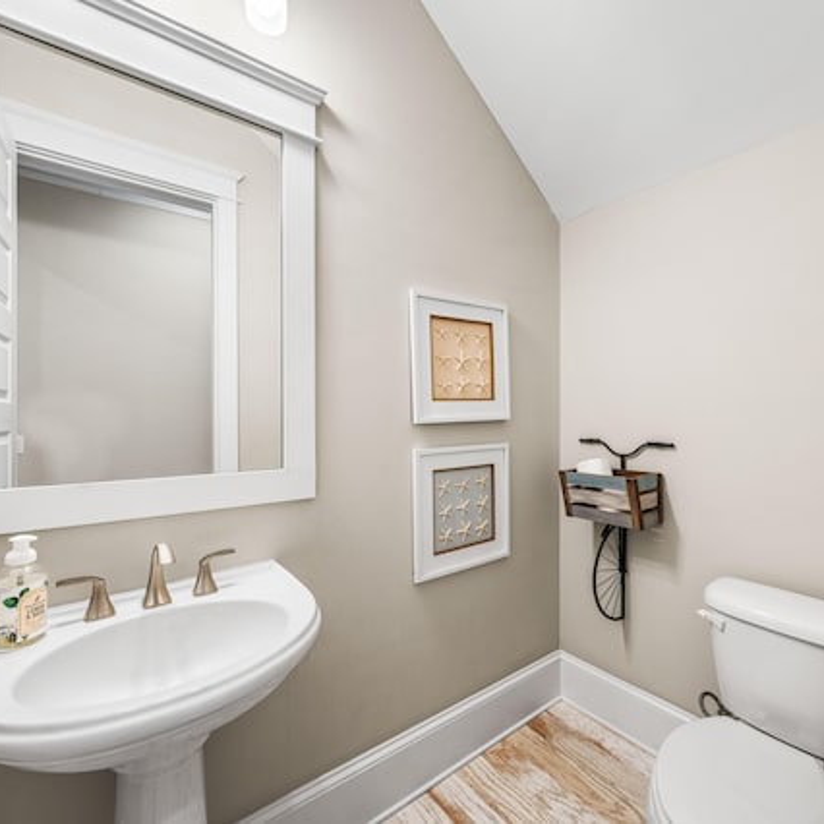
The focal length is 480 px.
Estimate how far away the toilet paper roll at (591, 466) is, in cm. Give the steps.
Endpoints: (576, 464), (612, 468)
True size ≈ 12.7 cm
Size in pixels = √((612 − 576)² + (468 − 464)²) = 36 px
Depth = focal length × true size / size in pixels = 480 × 12.7 / 36 = 169.3 cm
